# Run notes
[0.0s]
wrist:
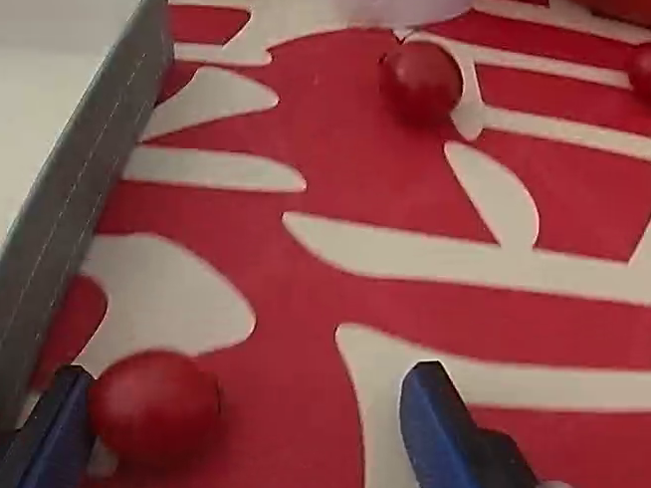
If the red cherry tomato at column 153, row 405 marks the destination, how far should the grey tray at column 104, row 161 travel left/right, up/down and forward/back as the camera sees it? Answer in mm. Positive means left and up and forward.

[-18, -48, -40]

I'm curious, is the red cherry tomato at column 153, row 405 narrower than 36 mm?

yes

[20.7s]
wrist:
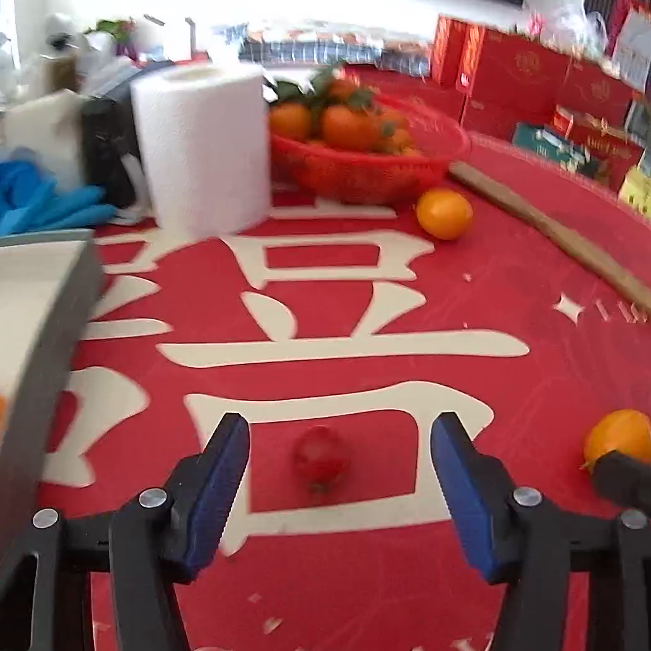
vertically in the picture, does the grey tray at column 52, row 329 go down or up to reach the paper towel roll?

up

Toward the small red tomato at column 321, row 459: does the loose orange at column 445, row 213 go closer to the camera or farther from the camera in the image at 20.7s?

closer

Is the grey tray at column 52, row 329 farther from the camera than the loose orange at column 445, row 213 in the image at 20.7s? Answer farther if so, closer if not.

closer

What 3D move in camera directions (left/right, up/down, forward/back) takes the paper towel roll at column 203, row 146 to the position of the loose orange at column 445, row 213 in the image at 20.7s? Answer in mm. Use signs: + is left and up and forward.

[-140, -27, +45]

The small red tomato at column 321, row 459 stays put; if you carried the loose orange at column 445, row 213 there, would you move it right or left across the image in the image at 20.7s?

left

